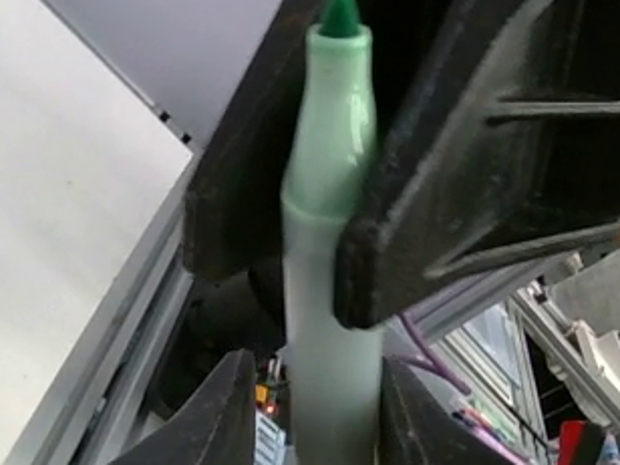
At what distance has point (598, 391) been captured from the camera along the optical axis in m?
1.399

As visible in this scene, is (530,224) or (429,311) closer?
(530,224)

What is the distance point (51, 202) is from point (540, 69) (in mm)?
462

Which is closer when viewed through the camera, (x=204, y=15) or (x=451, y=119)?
(x=451, y=119)

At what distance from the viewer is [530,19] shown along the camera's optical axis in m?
0.107

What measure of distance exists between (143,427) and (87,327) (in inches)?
2.86

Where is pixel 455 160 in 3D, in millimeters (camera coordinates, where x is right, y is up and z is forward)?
(19, 9, 104)

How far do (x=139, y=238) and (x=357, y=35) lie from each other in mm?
520

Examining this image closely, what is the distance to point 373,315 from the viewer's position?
0.096 metres

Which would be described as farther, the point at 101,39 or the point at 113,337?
the point at 101,39

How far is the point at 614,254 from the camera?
1.430m

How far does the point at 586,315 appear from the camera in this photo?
1487 millimetres

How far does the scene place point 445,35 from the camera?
0.344 feet

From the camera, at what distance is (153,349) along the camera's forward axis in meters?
0.522

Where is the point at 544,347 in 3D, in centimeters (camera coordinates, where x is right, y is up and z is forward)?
(42.0, -20.6, 138.4)

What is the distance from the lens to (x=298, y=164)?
0.097 m

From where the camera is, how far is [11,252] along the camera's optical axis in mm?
478

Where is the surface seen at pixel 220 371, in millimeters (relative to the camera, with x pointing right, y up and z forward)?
(-15, -23, 131)

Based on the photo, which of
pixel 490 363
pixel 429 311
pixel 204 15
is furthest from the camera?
pixel 490 363

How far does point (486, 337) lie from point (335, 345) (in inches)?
41.09

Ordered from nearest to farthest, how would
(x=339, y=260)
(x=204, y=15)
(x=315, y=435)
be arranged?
(x=339, y=260), (x=315, y=435), (x=204, y=15)

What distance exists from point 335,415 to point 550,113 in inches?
2.28

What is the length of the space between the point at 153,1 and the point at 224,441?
2.449 feet
